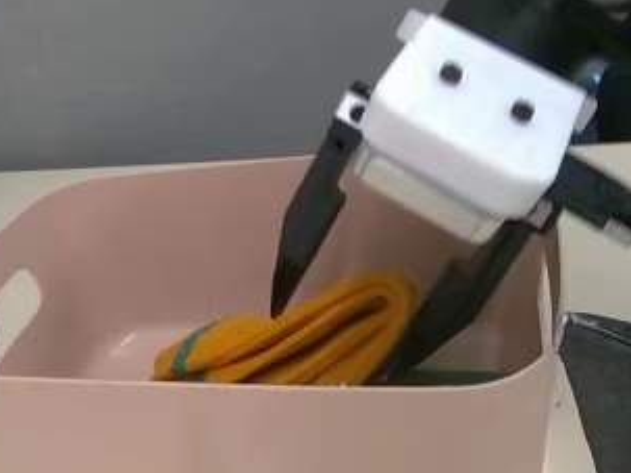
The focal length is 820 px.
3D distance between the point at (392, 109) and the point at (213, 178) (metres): 0.201
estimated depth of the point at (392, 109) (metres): 0.205
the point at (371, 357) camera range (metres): 0.310
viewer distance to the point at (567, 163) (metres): 0.227
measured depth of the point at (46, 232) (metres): 0.401
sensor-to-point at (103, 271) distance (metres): 0.422
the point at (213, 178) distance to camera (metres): 0.394
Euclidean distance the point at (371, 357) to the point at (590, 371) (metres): 0.213
